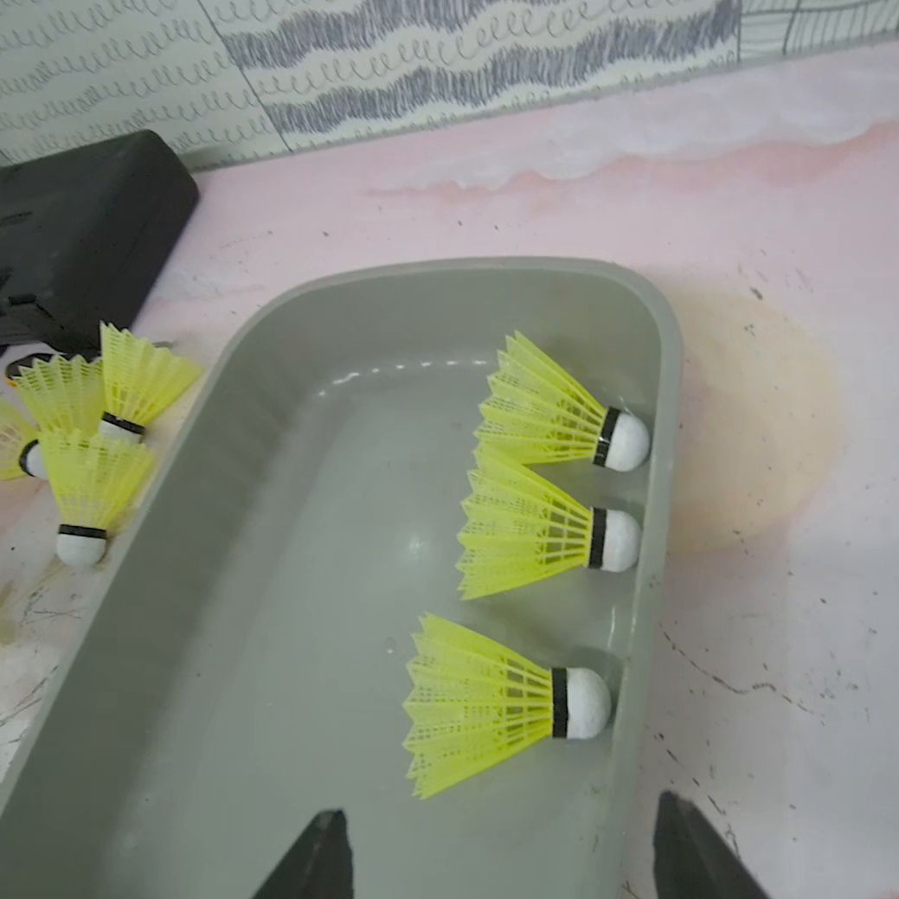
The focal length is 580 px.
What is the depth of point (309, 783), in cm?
26.9
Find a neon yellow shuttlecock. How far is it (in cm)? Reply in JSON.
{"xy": [548, 423], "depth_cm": 26.5}
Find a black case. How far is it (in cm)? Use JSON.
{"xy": [47, 261], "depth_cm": 44.8}
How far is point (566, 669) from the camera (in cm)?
23.4
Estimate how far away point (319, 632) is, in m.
0.301
